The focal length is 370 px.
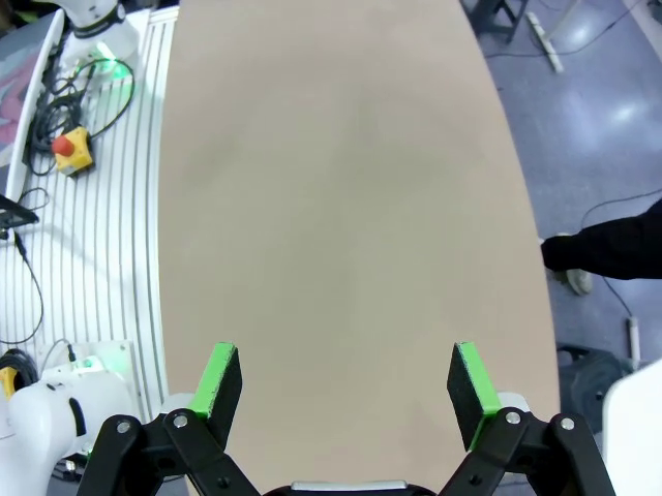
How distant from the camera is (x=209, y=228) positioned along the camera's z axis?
0.521 m

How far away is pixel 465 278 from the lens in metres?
0.538

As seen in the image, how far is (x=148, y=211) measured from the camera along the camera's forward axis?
66.0cm

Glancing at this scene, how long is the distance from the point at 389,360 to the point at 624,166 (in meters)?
2.116

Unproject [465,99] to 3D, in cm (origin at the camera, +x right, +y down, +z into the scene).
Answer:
(23.9, -28.4, 60.1)

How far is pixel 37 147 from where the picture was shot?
64.9 centimetres

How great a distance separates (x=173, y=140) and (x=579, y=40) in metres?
2.703

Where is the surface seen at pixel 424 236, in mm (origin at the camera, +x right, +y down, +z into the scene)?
(136, -32, 545)

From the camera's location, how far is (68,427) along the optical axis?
0.383 m

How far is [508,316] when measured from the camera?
0.533 metres

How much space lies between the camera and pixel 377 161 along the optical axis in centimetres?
56.1

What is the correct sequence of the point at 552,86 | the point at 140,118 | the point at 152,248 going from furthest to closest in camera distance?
the point at 552,86 > the point at 140,118 > the point at 152,248

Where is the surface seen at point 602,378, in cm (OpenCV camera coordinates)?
(93.5, 42.0, 100.8)

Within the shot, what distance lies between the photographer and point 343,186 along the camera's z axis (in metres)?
0.549

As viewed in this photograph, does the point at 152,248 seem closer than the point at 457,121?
No

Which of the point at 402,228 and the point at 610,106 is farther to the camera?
the point at 610,106

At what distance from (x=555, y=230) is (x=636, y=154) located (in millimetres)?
992

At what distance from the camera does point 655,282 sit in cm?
154.9

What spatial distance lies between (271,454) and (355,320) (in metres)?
0.225

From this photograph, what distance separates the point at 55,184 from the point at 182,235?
0.440 metres

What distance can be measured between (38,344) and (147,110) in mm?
555

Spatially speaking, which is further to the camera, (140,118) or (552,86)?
(552,86)

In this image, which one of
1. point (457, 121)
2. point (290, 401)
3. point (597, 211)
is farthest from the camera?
point (597, 211)
